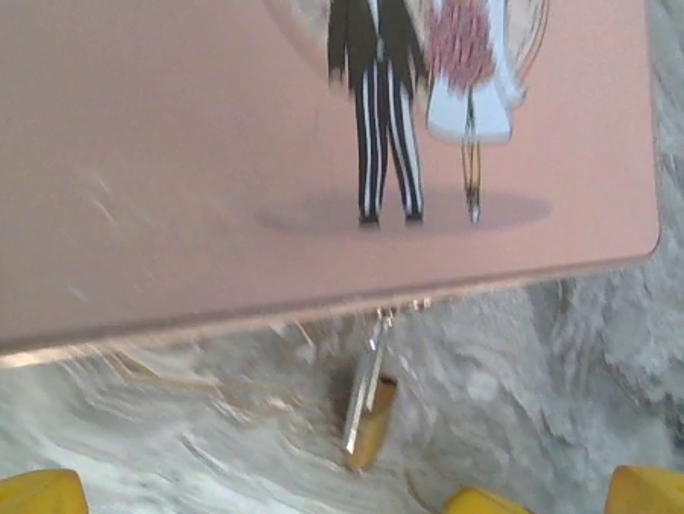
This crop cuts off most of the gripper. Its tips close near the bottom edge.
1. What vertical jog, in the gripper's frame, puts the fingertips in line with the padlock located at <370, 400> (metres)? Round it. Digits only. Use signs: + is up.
-0.08
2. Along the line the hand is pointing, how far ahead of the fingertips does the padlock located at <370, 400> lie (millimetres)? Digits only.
128
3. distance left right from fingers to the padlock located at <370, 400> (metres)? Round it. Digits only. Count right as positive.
+0.01
